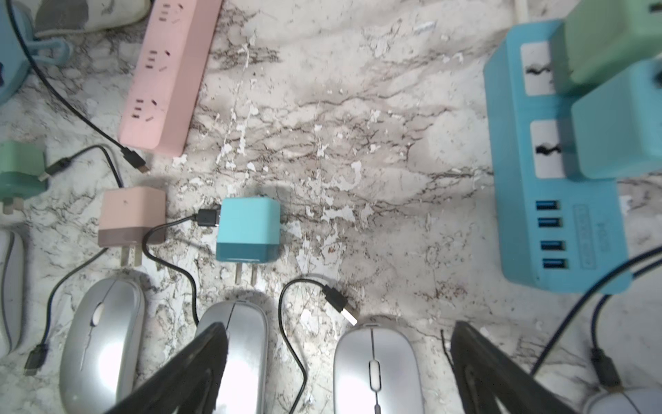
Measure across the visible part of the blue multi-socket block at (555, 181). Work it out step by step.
Real span ~ 16.1 cm
Edges: (540, 22), (567, 292)
Apparent span = sqrt((567 - 540)**2 + (292 - 22)**2) = 271 px
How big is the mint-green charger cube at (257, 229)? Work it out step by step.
Real span ~ 4.4 cm
Edges: (218, 229), (279, 230)
Apparent span = sqrt((279 - 218)**2 + (230 - 229)**2) = 61 px
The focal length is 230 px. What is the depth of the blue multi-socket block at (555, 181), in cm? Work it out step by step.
Depth = focal length * real span / apparent span = 230 * 16.1 / 271 = 13.7 cm
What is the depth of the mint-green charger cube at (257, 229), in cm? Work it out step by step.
Depth = focal length * real span / apparent span = 230 * 4.4 / 61 = 16.6 cm
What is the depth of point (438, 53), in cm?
18.9
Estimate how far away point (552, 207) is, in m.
0.140
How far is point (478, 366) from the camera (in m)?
0.080
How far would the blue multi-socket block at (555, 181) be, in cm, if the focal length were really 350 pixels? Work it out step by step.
Depth = focal length * real span / apparent span = 350 * 16.1 / 271 = 20.8 cm
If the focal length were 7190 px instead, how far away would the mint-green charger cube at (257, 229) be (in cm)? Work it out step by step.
Depth = focal length * real span / apparent span = 7190 * 4.4 / 61 = 518.6 cm
